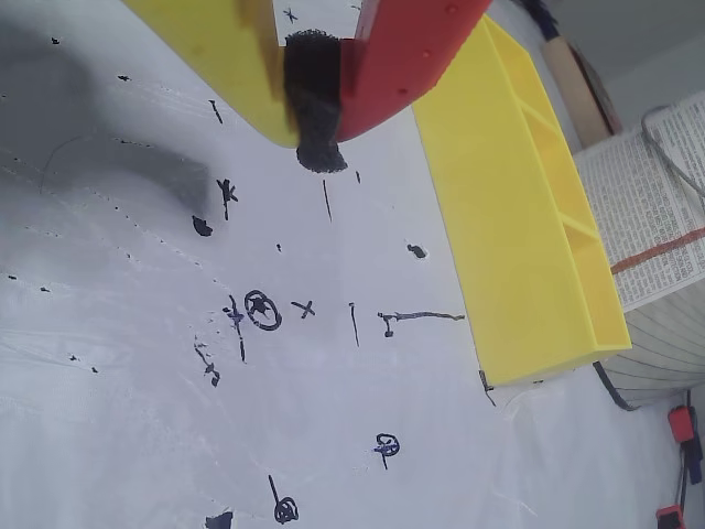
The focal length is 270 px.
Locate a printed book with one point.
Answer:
(649, 220)

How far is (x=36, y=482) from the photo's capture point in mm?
100
